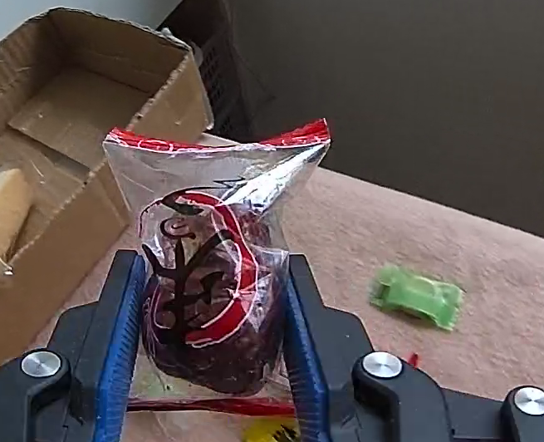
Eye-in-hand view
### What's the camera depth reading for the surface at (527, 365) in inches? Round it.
About 9 in.

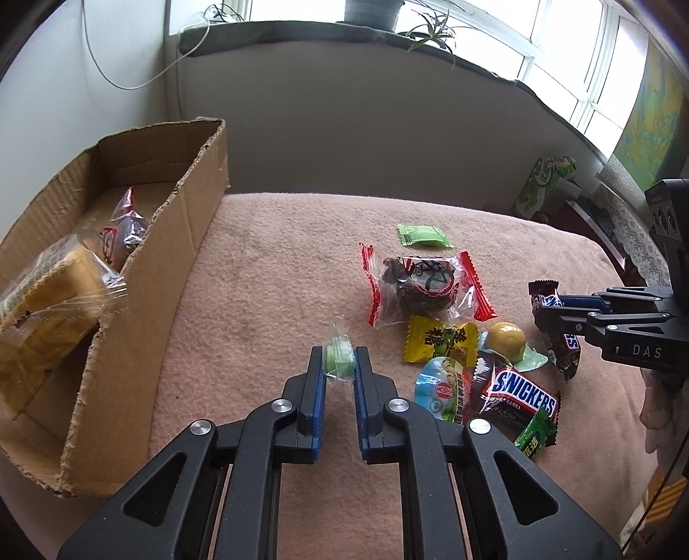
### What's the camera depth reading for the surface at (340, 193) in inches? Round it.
About 28 in.

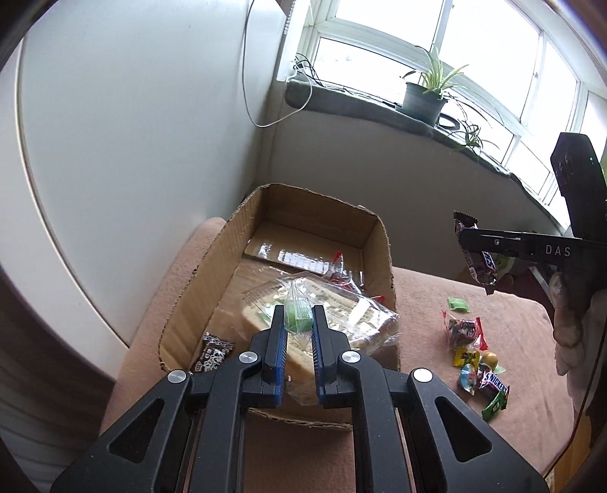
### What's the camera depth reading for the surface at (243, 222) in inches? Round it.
About 10 in.

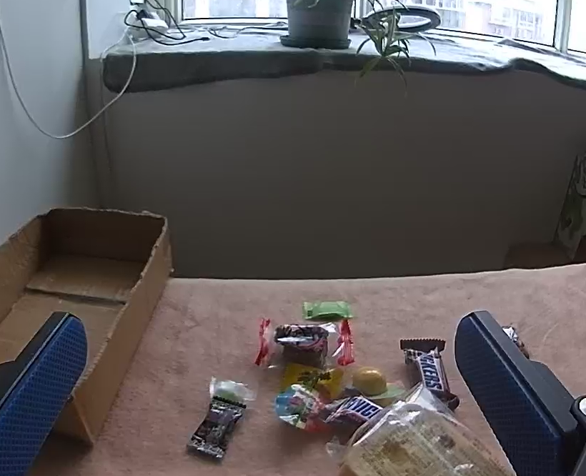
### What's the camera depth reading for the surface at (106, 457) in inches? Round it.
About 11 in.

